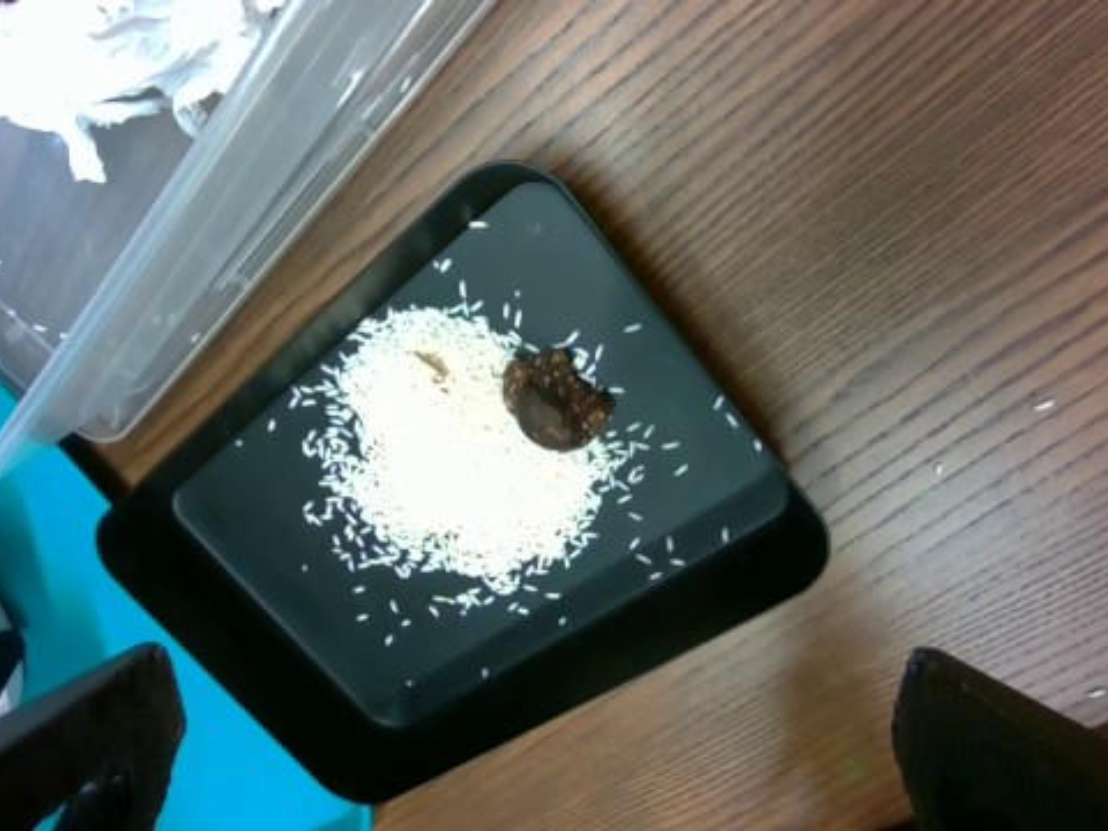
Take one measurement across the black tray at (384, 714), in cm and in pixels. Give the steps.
True size ≈ 19.8 cm
Opposite edges: (297, 337), (617, 683)
Apparent size = √((617 - 297)² + (683 - 337)²) = 471 px
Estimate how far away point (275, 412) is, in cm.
33.2
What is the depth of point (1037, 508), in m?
0.281
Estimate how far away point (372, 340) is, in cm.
30.9
